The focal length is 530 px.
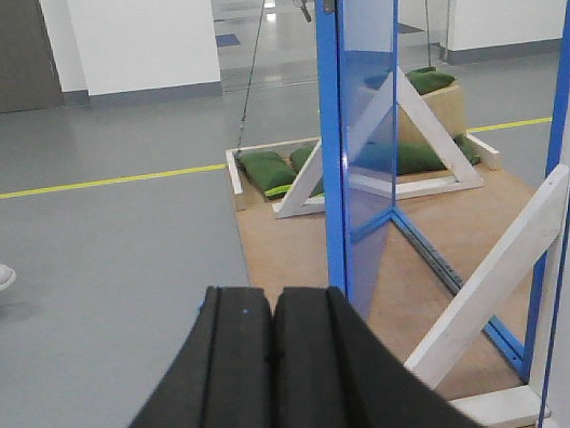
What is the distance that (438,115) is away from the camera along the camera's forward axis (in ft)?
8.086

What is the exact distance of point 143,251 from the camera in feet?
6.726

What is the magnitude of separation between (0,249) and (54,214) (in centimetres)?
30.4

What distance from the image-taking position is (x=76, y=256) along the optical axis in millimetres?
2062

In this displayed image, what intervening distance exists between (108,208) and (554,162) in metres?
1.927

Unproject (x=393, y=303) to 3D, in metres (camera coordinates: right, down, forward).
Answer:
(0.319, 0.262, 1.601)

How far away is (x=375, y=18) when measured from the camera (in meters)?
1.330

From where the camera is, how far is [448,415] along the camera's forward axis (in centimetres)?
8.0

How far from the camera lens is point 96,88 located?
395.7 cm

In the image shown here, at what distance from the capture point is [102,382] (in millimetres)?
1454

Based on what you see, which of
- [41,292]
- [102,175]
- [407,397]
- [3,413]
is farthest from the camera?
[102,175]

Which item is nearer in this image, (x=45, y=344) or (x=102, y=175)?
(x=45, y=344)

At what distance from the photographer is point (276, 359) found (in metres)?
0.098

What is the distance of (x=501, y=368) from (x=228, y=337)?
135.8cm

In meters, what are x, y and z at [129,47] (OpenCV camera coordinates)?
(-1.149, -1.230, 3.861)

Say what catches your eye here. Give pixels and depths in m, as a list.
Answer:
- blue door [370,105]: 1.318 m

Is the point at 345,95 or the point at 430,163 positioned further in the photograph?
the point at 430,163

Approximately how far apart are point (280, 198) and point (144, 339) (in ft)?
3.104
